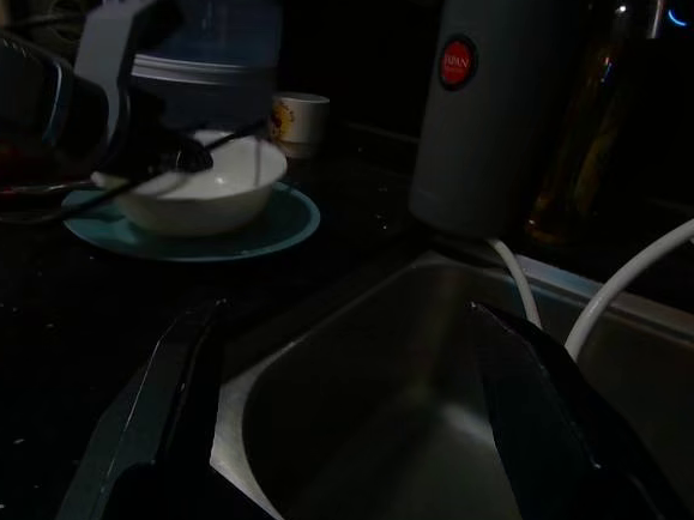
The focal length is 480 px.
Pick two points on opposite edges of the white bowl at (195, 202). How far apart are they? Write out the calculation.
Physical span ~ 13.7 cm
Opposite edges: (142, 228), (286, 161)
Apparent span = sqrt((286 - 142)**2 + (228 - 161)**2) = 159 px
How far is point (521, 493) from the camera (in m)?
0.081
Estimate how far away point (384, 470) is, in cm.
45.6
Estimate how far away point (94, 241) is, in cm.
35.0
